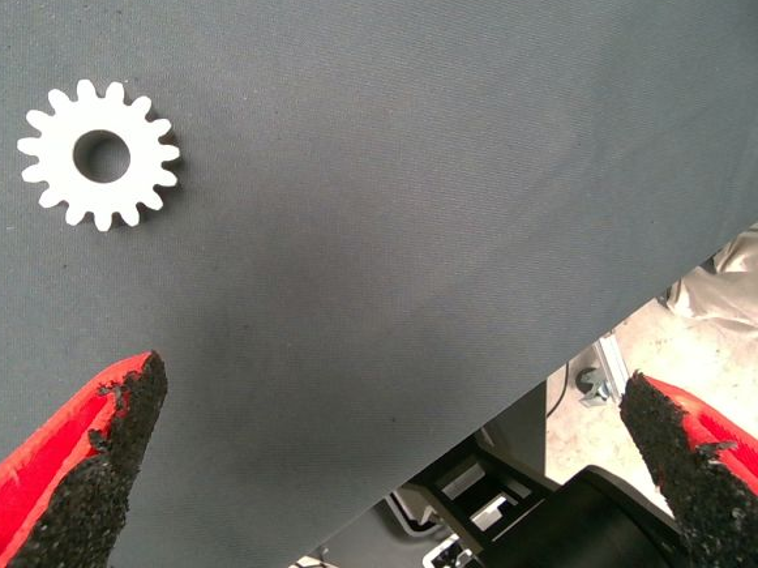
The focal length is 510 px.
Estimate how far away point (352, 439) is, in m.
0.198
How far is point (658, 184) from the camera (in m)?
0.231
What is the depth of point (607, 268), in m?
0.227
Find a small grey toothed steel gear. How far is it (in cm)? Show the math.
Location: (89, 114)
Edge pixels: (93, 215), (102, 96)
Apparent span = √((102 − 93)² + (215 − 96)²) = 119 px
Physical span ≈ 3.3 cm
Depth = focal length × physical span / apparent span = 510 × 3.3 / 119 = 14.1 cm
